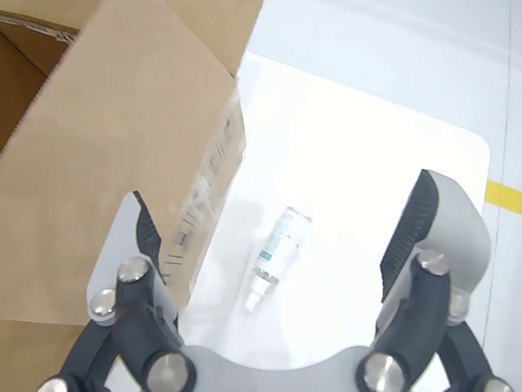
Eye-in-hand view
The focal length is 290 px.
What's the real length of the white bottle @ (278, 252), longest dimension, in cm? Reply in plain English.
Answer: That's around 13.1 cm.
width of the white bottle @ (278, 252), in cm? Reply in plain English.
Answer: It's about 4.1 cm across.
